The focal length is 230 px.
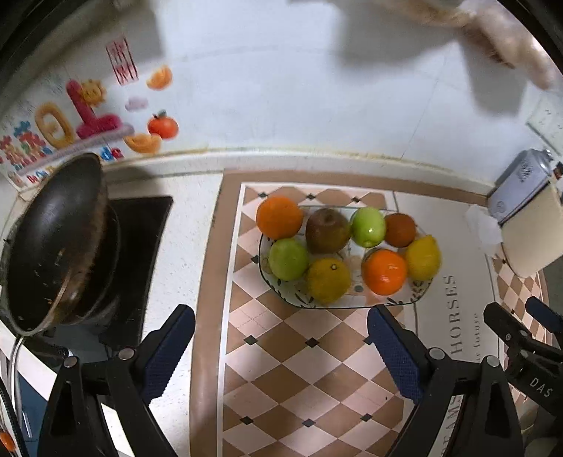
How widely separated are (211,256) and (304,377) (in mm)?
227

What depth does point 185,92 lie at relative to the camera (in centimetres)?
28.0

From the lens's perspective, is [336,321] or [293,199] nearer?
[336,321]

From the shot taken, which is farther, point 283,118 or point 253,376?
point 283,118

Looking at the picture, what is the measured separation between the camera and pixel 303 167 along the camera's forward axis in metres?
0.417

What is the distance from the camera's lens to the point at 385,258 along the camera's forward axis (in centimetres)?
27.9

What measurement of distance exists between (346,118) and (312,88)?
0.077m

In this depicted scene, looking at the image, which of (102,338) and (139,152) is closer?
(102,338)

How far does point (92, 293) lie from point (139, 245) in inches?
5.17

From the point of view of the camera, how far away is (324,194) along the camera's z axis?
0.400 m

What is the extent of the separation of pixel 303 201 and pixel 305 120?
0.455 feet

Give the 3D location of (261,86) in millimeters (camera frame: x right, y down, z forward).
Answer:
(-28, -207, 283)

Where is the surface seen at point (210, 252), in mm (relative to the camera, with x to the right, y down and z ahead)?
(-111, 36, 343)

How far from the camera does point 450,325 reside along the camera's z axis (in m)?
0.277

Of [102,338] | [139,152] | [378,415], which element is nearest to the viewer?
[378,415]

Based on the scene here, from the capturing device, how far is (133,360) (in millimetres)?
62

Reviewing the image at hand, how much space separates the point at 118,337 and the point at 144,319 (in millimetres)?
63

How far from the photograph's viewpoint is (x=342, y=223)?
0.299 metres

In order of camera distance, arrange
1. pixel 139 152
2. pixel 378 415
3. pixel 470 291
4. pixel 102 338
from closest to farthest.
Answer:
pixel 378 415
pixel 102 338
pixel 470 291
pixel 139 152

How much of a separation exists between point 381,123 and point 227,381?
1.501 feet

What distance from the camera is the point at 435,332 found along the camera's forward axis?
0.897ft

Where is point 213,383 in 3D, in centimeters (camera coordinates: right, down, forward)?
(-9.3, 20.9, 24.6)

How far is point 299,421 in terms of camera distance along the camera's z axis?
22.0 centimetres
